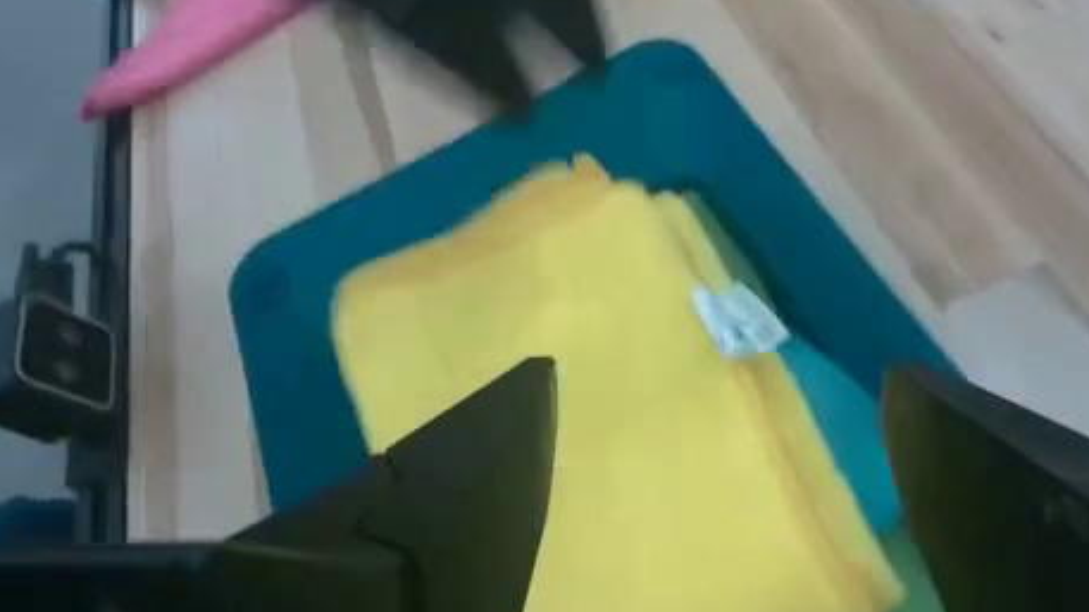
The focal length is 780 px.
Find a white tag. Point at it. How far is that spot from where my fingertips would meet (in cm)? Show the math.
Where the fingertips would meet: at (722, 383), depth ≈ 10.9 cm
White tag: at (747, 329), depth ≈ 20.2 cm
Forward = object depth - fingertip depth = 20.2 - 10.9 = 9.3 cm
Right of the fingertips ≈ 1.5 cm
Down from the fingertips ≈ 0.2 cm
Distance = sqrt(forward^2 + right^2 + down^2) = sqrt(9.3^2 + 1.5^2 + 0.2^2) = 9.4 cm
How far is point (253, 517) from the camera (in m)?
0.291
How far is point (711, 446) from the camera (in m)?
0.185
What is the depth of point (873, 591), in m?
0.170
